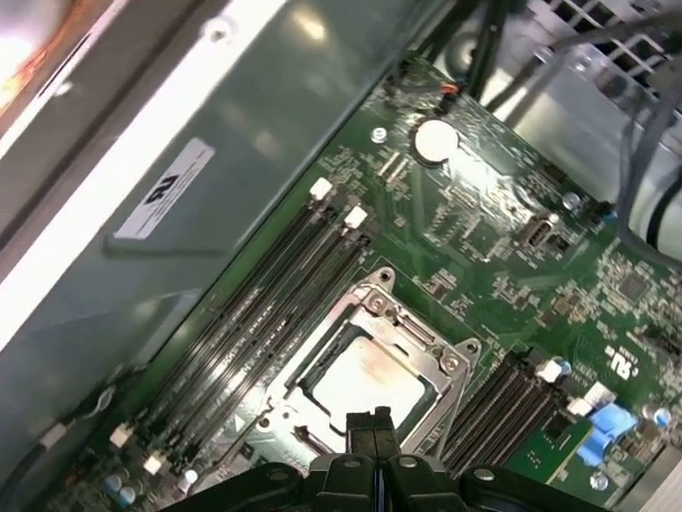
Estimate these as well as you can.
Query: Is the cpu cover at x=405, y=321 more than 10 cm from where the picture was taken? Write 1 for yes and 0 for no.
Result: 1
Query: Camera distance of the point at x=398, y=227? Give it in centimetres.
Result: 21.8 cm
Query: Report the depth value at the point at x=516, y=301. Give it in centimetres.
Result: 21.7 cm
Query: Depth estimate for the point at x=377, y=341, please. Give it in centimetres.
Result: 21.1 cm
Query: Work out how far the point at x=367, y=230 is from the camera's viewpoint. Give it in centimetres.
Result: 19.9 cm
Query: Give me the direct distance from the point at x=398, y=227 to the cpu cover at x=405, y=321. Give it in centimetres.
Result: 4.6 cm
